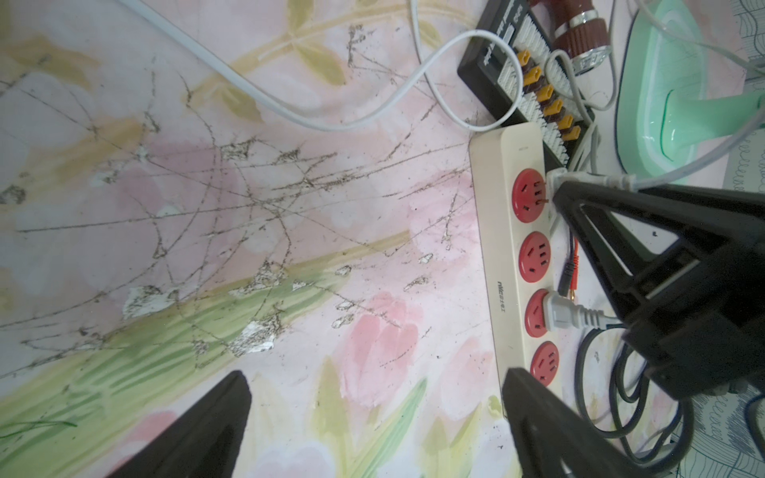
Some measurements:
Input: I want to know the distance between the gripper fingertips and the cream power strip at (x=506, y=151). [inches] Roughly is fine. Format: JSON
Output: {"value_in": 6}
